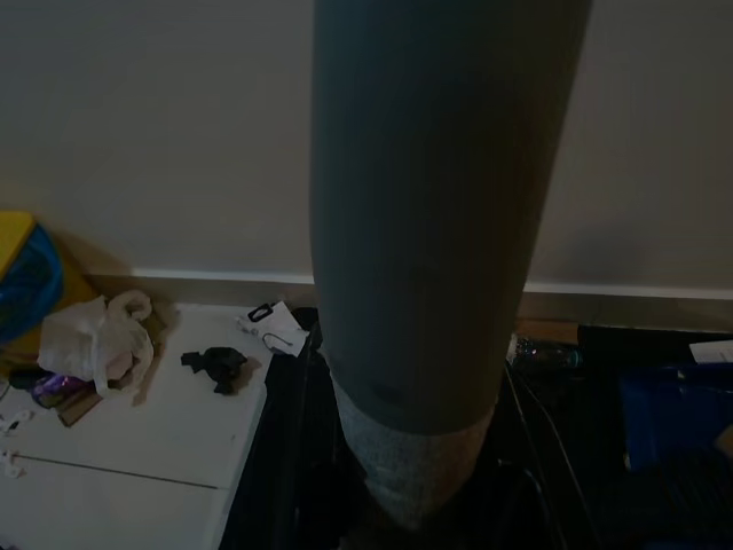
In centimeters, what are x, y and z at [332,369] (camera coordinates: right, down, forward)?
(-0.5, 1.3, 6.3)

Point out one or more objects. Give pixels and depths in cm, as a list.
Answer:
- grey pole [442, 229]: 5.4 cm

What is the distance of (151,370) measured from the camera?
0.904 metres

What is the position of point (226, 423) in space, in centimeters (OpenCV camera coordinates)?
(-25.8, 26.7, 81.5)

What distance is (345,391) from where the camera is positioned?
62mm

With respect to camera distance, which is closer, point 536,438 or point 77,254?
point 536,438

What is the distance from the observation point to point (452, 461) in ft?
0.201

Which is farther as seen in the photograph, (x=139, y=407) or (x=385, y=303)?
(x=139, y=407)

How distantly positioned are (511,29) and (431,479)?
0.179ft

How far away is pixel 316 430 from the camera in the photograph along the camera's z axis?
63 millimetres

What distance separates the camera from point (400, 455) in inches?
2.38

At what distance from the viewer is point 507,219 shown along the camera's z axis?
0.054 metres

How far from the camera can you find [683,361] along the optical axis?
73.5 cm

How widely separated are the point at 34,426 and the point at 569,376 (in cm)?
98.9

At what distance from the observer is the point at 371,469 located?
6.3 centimetres

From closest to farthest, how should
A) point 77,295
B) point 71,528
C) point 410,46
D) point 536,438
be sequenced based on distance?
point 410,46
point 536,438
point 71,528
point 77,295

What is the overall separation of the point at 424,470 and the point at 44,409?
1.092m
